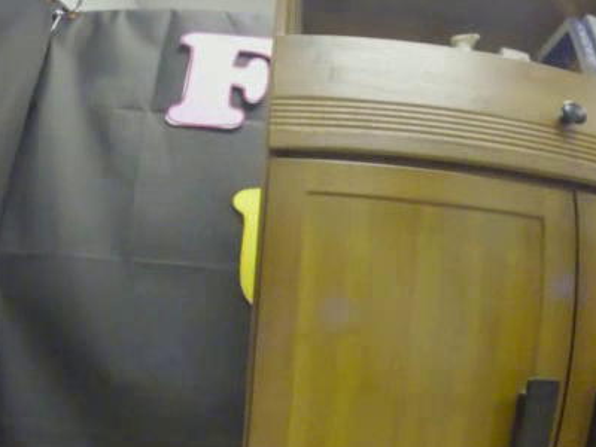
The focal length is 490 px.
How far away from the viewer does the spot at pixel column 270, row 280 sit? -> 36.9 centimeters
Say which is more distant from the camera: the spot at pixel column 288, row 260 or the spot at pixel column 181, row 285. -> The spot at pixel column 181, row 285
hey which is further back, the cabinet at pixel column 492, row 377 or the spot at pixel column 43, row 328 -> The spot at pixel column 43, row 328
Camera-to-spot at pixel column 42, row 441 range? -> 73.0 centimeters
